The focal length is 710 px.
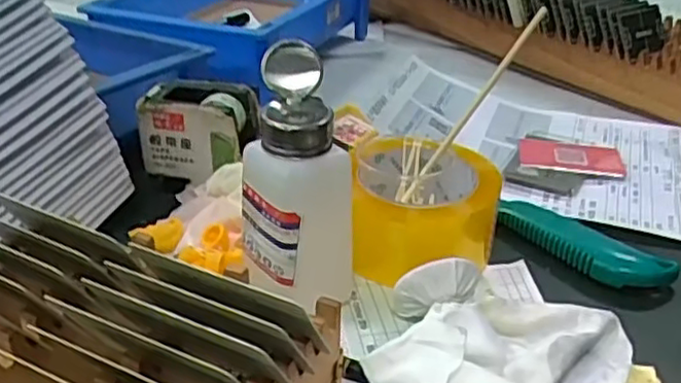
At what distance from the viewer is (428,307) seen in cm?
40.8

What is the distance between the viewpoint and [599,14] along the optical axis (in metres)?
0.686

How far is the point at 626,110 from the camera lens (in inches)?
26.44

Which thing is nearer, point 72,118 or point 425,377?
point 425,377

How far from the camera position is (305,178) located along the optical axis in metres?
0.388

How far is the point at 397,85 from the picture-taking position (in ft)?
2.072

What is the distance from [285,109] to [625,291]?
24.5 cm

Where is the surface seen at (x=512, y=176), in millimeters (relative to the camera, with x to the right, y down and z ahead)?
(137, -12, 566)

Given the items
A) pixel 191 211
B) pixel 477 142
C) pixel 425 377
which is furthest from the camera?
pixel 477 142

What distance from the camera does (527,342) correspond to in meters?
0.400

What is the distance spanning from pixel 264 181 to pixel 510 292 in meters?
0.180

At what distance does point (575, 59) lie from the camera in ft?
2.314

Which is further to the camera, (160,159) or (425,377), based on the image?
(160,159)

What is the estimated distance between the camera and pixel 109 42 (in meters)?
0.660

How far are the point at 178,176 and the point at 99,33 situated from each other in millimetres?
214

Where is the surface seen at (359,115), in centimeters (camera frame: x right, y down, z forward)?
(1.7, -6.8, 64.1)

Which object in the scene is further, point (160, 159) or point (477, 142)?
point (477, 142)

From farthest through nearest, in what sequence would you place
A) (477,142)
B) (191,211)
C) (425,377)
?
(477,142)
(191,211)
(425,377)

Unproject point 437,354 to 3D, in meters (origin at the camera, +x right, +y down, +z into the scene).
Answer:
(0.049, 0.081, 0.354)

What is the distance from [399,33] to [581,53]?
0.235 meters

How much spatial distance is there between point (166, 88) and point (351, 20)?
0.341 meters

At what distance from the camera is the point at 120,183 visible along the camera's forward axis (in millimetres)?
504

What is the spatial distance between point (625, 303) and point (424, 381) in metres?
0.171
